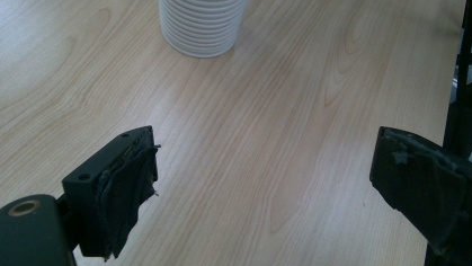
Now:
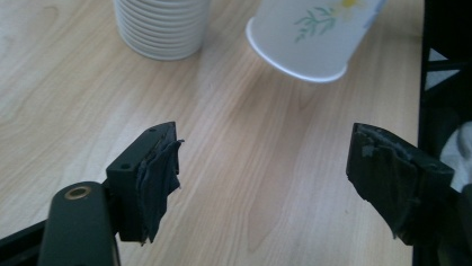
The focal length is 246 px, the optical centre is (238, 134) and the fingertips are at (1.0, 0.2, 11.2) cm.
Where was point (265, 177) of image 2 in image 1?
[288, 168]
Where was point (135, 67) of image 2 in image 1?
[175, 63]
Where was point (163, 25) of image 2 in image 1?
[201, 25]
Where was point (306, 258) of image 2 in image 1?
[323, 243]
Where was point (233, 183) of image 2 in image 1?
[259, 171]
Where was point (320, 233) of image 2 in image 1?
[337, 222]
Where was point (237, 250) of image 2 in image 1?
[260, 231]
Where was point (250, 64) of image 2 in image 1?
[280, 61]
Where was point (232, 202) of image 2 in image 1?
[258, 188]
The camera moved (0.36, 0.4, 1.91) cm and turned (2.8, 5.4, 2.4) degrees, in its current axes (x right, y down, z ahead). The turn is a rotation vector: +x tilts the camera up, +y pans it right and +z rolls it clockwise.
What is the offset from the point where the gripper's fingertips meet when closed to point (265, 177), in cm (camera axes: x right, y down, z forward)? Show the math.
In image 1: (288, 168)
Lens distortion: small
Without the rotation = (288, 168) rotated by (-2.8, -5.4, -2.4) degrees = (266, 178)
Disparity in x = 266 - 265 = 1 px, too small to triangulate
Estimated depth ≈ 18.7 cm
Right of the camera = (x - centre x) · depth / focal length = (265 - 238) · 18.7 / 246 = 2.1 cm
Down from the camera = (y - centre y) · depth / focal length = (177 - 134) · 18.7 / 246 = 3.3 cm
Offset = (right, down, depth) - fingertips = (2.1, 3.3, 18.7) - (1.0, 0.2, 11.2) = (1.1, 3.1, 7.5) cm
Between the fingers? no
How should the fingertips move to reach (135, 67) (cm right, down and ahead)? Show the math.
In image 1: (175, 63)
Lens distortion: small
Without the rotation = (175, 63) rotated by (-2.8, -5.4, -2.4) degrees = (148, 77)
Disparity in x = 148 - 135 = 13 px
Pixels from centre = 148 - 238 = -90 px
Depth = (focal length · move right - pixels from centre · move ahead) / disparity = (246 · 0.36 - (-90) · 1.91) / 13 = (88.56 - (-171.9)) / 13 = 260.46 / 13 = 20.0 cm
Right of the camera = (x - centre x) · depth / focal length = (135 - 238) · 20.0 / 246 = -8.4 cm
Down from the camera = (y - centre y) · depth / focal length = (67 - 134) · 20.0 / 246 = -5.4 cm
Offset = (right, down, depth) - fingertips = (-8.4, -5.4, 20.0) - (1.0, 0.2, 11.2) = (-9.4, -5.6, 8.8) cm
Between the fingers? no
